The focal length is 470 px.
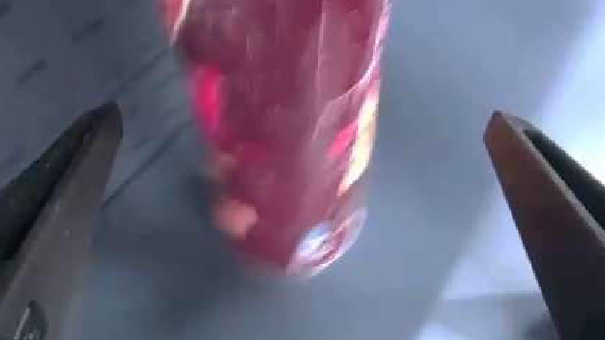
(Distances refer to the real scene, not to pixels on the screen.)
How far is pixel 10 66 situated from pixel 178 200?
0.100 m

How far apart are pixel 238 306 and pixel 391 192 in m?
0.092

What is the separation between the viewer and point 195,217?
0.218 m

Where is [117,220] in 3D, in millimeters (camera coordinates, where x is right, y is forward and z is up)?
(-87, 214, -24)

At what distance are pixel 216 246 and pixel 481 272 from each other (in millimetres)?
120

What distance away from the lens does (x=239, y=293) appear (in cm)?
20.1

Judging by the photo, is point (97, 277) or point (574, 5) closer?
point (97, 277)

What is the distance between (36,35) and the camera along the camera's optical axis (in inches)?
5.62

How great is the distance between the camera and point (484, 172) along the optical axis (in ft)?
0.815

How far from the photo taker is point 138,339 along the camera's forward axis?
0.188 meters

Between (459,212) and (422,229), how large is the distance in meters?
0.022

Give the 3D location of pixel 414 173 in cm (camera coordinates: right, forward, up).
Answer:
(5.6, 24.1, -0.2)

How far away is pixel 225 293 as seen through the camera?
201 millimetres

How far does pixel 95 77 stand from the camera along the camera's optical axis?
0.572 feet

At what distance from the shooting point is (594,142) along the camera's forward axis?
268 millimetres

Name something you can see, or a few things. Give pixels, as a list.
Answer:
- maroon can (295, 73)

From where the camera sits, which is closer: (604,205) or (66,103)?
(604,205)

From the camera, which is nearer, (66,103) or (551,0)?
(66,103)
